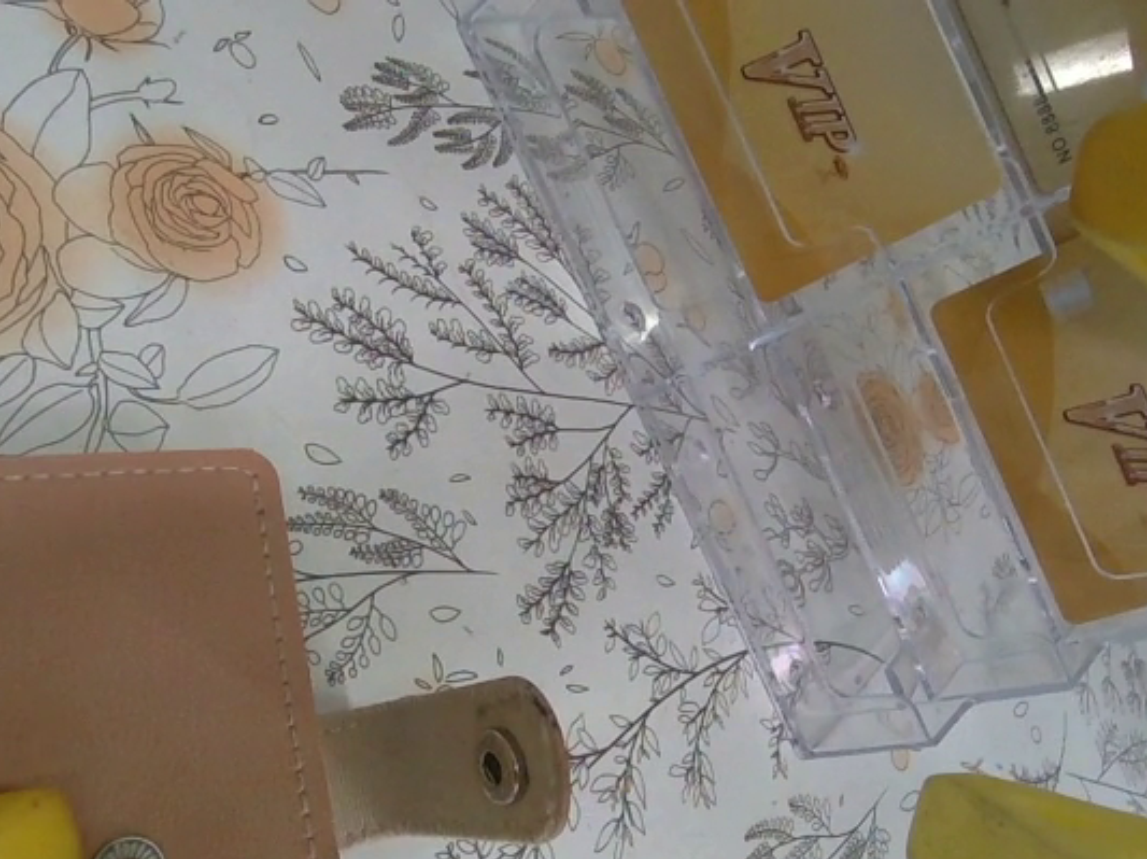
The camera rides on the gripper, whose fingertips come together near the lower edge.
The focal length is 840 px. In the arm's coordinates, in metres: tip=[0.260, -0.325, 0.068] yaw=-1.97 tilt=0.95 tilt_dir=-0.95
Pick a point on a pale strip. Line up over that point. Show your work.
Pale strip: at (1072, 65)
Spot straight below the gripper: (302, 817)
Gap right in the picture ≈ 0.132 m
Gap up in the picture ≈ 0.152 m
Picture right, in the arm's axes = (cos(yaw), sin(yaw)) = (cos(-1.97), sin(-1.97)) = (-0.389, -0.921)
Picture up, in the arm's axes = (-sin(yaw), cos(yaw)) = (0.921, -0.389)
Move = gap right × picture right + gap up × picture up = 0.132 × (-0.389, -0.921) + 0.152 × (0.921, -0.389) = (0.089, -0.181) m
New position = tip + move = (0.260, -0.325) + (0.089, -0.181) = (0.349, -0.506) m
Length of the move = √(0.089² + (-0.181)²) = 0.202 m
Already lined up (within 0.02 m)? 0.202 ≥ 0.02, so no
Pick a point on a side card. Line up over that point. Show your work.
Side card: at (1072, 461)
Spot straight below the gripper: (302, 817)
Gap right in the picture ≈ 0.158 m
Gap up in the picture ≈ 0.074 m
Picture right, in the arm's axes = (cos(yaw), sin(yaw)) = (cos(-1.97), sin(-1.97)) = (-0.389, -0.921)
Picture up, in the arm's axes = (-sin(yaw), cos(yaw)) = (0.921, -0.389)
Move = gap right × picture right + gap up × picture up = 0.158 × (-0.389, -0.921) + 0.074 × (0.921, -0.389) = (0.007, -0.174) m
New position = tip + move = (0.260, -0.325) + (0.007, -0.174) = (0.267, -0.499) m
Length of the move = √(0.007² + (-0.174)²) = 0.174 m
Already lined up (within 0.02 m)? 0.174 ≥ 0.02, so no
